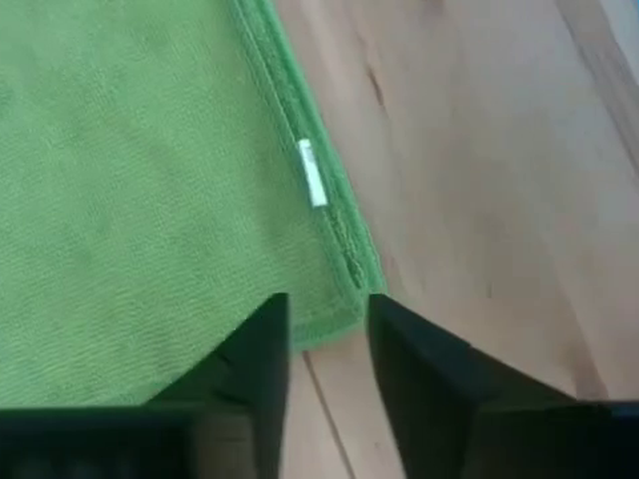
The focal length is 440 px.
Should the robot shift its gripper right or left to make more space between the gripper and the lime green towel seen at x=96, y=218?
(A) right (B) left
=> (A)
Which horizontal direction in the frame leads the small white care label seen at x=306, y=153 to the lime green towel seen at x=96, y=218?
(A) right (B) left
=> (B)
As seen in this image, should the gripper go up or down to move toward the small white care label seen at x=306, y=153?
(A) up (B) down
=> (A)
